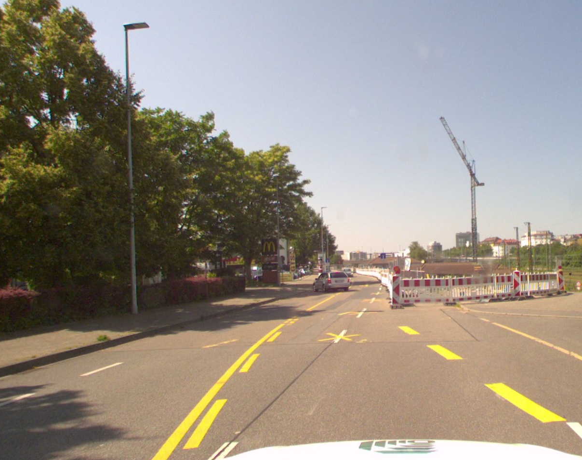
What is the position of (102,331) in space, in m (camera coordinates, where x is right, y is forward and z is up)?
(-4.65, 13.24, -2.64)

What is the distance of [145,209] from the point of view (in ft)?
70.9

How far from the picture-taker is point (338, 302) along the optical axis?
20.9m

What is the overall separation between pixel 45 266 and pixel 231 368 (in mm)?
10640

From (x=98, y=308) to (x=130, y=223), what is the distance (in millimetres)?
3262

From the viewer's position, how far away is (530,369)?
588cm

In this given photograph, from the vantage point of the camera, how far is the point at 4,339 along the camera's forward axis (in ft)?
39.7

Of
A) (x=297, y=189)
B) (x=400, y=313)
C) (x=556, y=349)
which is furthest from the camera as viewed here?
(x=297, y=189)

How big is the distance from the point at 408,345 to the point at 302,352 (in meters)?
1.99

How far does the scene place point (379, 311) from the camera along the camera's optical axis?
50.2ft

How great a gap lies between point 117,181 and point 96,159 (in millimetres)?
2118

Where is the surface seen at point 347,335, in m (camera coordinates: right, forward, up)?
(1.30, 10.20, -2.31)

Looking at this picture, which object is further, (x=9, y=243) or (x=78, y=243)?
(x=9, y=243)

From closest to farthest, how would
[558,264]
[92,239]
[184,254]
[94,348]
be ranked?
[94,348] < [92,239] < [558,264] < [184,254]

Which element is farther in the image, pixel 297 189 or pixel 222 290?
pixel 297 189

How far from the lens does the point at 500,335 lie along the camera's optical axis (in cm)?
901

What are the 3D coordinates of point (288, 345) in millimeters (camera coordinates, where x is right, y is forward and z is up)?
(23, 9233, -2240)

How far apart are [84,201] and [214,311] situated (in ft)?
18.5

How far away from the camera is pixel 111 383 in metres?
7.13

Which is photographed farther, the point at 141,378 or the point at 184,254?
the point at 184,254

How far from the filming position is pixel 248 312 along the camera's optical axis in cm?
1888

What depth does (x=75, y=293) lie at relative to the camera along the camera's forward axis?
15.5 m

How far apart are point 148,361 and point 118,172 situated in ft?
36.0
